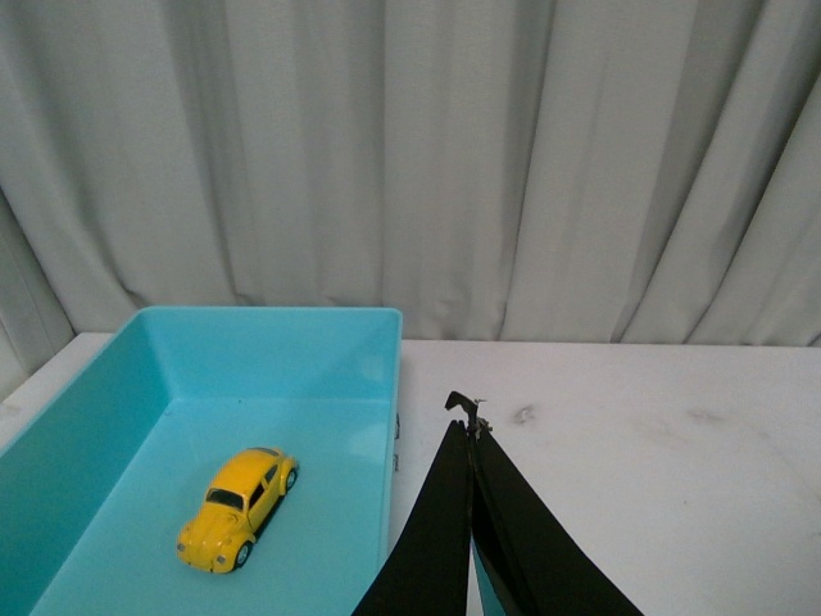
Tell me how wide the car is.
[A] 5 cm
[B] 3 cm
A
Work out whether the teal bin or the car is the more distant one.
[A] the teal bin
[B] the car
A
Judging from the image, how far is the teal bin at (195, 385) from the car at (214, 542)?
[A] 20 cm
[B] 40 cm
A
